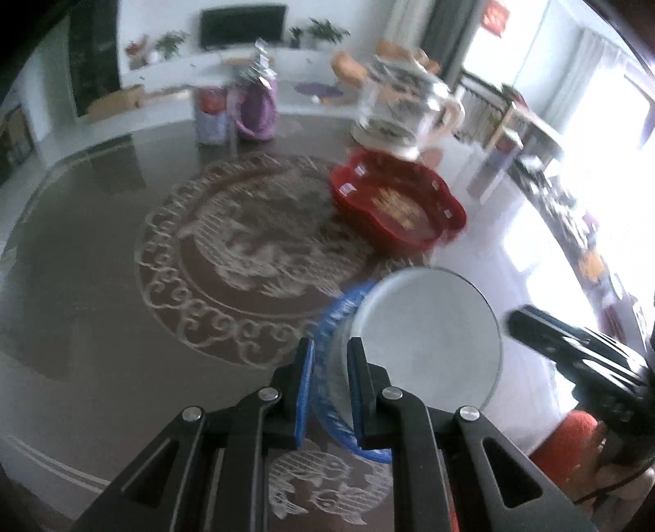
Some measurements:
The surface at (x=195, y=145) and the surface at (x=455, y=313) differ in depth, and the closer of them is the surface at (x=455, y=313).
From the lens, the surface at (x=302, y=408) is about 3.2 inches away.
Comparing the surface at (x=473, y=377) and the surface at (x=376, y=118), the more distant object is the surface at (x=376, y=118).
Of the pair the surface at (x=304, y=487) and the surface at (x=547, y=287), the one farther out is the surface at (x=547, y=287).
Measured point to point, the surface at (x=455, y=313) and the surface at (x=473, y=377) are 1.9 inches apart.
In the real scene, the surface at (x=376, y=118) and the surface at (x=547, y=287) are separated by 17.8 inches, point to point.
